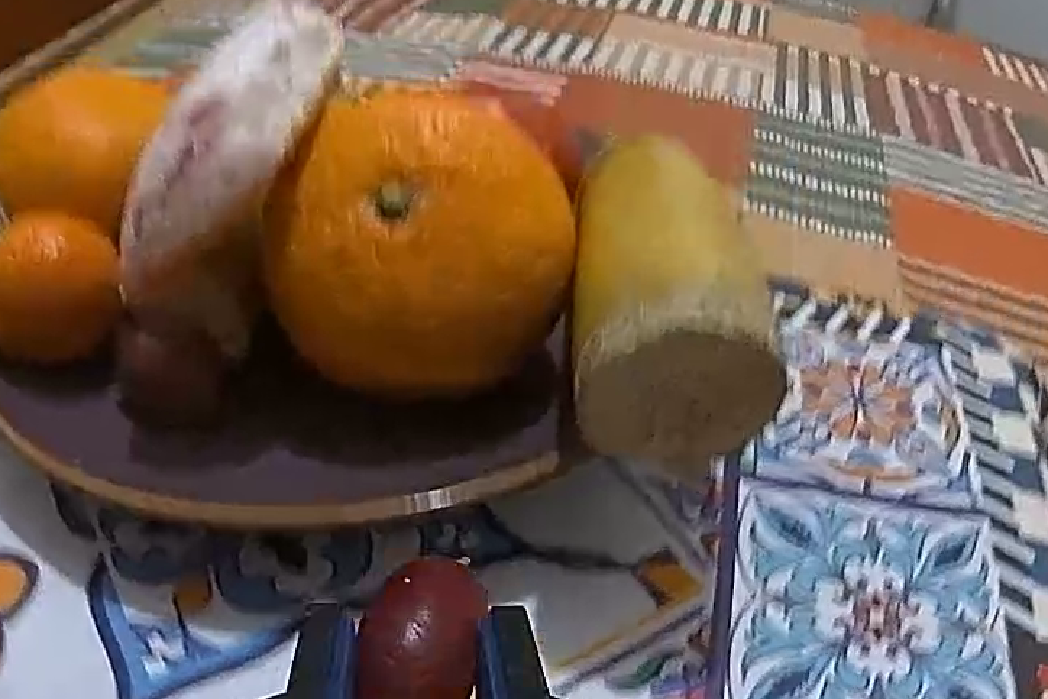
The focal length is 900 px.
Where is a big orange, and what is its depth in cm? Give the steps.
Location: (417, 233)
Edge pixels: (264, 243), (573, 243)
Size in pixels = 573 - 264 = 309 px
True size ≈ 6.1 cm
Depth = focal length × true size / size in pixels = 900 × 6.1 / 309 = 17.8 cm
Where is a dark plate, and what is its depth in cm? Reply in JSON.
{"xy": [297, 456], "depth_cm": 18.7}
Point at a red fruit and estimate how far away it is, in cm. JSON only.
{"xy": [417, 633], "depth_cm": 11.5}
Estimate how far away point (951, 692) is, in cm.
14.9
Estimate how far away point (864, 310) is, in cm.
24.0
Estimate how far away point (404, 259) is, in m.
0.165
